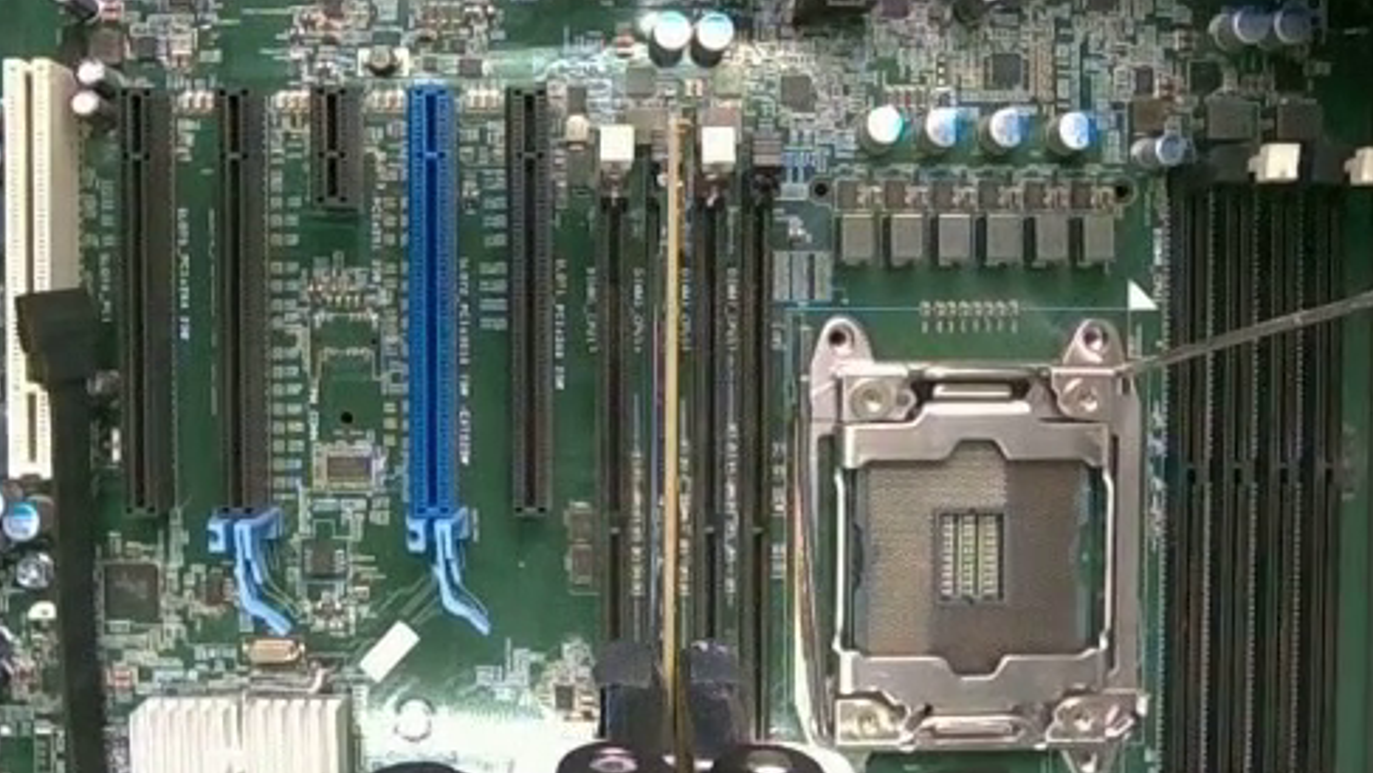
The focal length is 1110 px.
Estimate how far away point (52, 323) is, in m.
0.217
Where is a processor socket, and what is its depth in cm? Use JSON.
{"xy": [965, 545], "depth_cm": 24.0}
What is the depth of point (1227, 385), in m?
0.237
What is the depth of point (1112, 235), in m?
0.235
